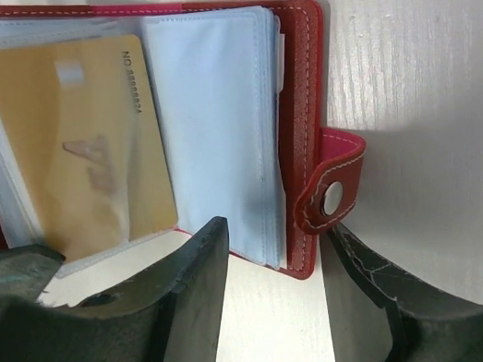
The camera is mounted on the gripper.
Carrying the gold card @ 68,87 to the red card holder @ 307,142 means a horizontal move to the right in the frame.
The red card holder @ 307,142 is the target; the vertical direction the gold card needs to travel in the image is down.
